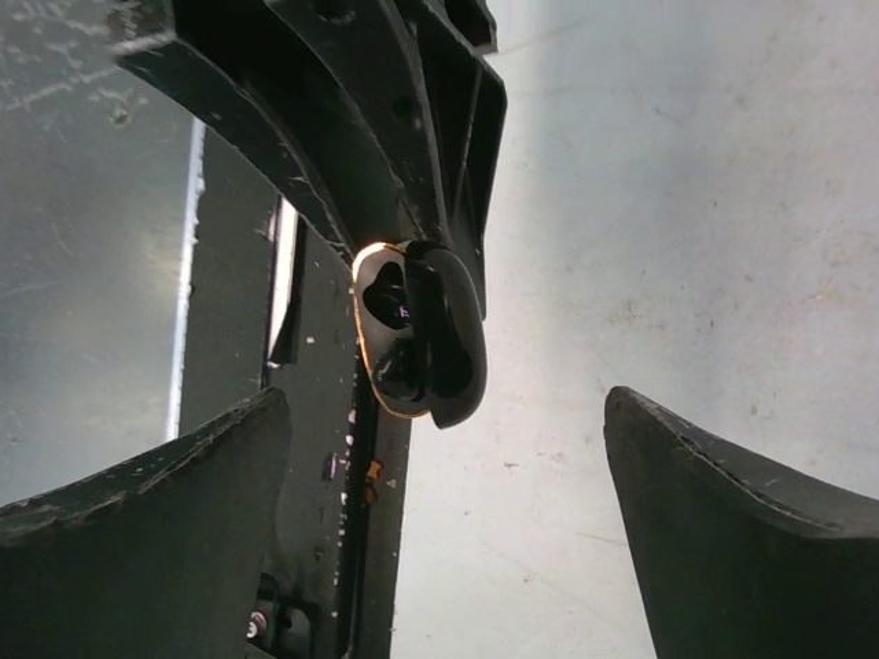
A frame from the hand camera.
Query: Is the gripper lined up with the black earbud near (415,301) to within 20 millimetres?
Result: yes
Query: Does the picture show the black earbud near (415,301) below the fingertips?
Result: no
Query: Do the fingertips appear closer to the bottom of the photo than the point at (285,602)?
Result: no
